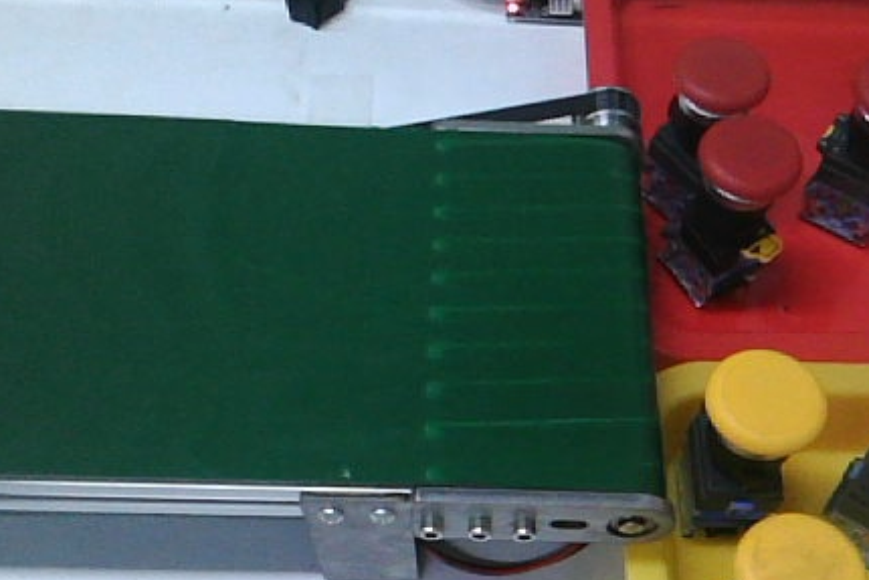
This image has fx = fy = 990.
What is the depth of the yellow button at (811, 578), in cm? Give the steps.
Real size ≈ 3.7 cm
Edges: (736, 578), (867, 578)
Apparent size = 867 − 736 = 131 px
Distance = focal length × real size / apparent size = 990 × 3.7 / 131 = 28.0 cm
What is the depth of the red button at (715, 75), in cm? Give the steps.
Real size ≈ 3.5 cm
Edges: (676, 75), (768, 75)
Apparent size = 768 − 676 = 92 px
Distance = focal length × real size / apparent size = 990 × 3.5 / 92 = 37.7 cm
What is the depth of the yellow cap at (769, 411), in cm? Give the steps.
Real size ≈ 3.6 cm
Edges: (730, 358), (799, 450)
Apparent size = √((799 − 730)² + (450 − 358)²) = 115 px
Distance = focal length × real size / apparent size = 990 × 3.6 / 115 = 31.0 cm
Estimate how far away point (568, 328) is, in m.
0.331
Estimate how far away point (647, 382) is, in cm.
32.3
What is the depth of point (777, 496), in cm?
33.9
